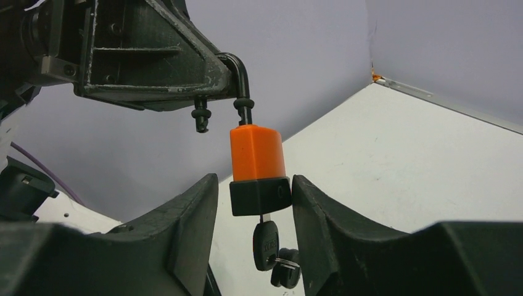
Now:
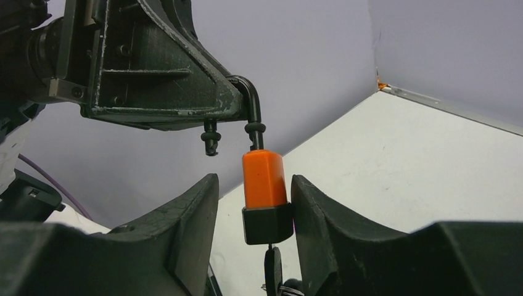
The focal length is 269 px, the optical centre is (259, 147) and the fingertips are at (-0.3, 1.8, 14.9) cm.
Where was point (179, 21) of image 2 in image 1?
[171, 1]
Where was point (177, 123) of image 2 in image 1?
[170, 102]
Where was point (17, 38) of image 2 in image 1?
[11, 19]
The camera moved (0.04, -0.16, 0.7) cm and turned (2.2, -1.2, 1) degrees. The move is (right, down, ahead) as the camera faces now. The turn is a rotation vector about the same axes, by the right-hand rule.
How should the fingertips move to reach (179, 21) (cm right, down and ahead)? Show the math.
In image 1: (171, 1)
Lens distortion: small
Corrected for the turn = (171, 1) rotated by (-2.2, 1.2, -1) degrees = (176, 16)
Disparity in y = 16 − 21 = -5 px, too small to triangulate
Depth by eye ≈ 16.8 cm
Right of the camera = (x − centre x) × depth / focal length = (179 − 259) × 16.8 / 269 = -5.0 cm
Down from the camera = (y − centre y) × depth / focal length = (21 − 147) × 16.8 / 269 = -7.9 cm
From the fingertips = (right, down, depth) − fingertips = (-5.0, -7.9, 16.8) − (-0.3, 1.8, 14.9) = (-4.7, -9.7, 1.9) cm
Between the fingers? no
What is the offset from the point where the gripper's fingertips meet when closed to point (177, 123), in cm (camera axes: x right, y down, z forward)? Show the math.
In image 1: (170, 102)
Lens distortion: small
Corrected for the turn = (170, 102) rotated by (-2.2, 1.2, -1) degrees = (176, 114)
Disparity in y = 114 − 123 = -9 px, too small to triangulate
Depth by eye ≈ 16.0 cm
Right of the camera = (x − centre x) × depth / focal length = (177 − 259) × 16.0 / 269 = -4.9 cm
Down from the camera = (y − centre y) × depth / focal length = (123 − 147) × 16.0 / 269 = -1.4 cm
From the fingertips = (right, down, depth) − fingertips = (-4.9, -1.4, 16.0) − (-0.3, 1.8, 14.9) = (-4.6, -3.2, 1.1) cm
Between the fingers? no
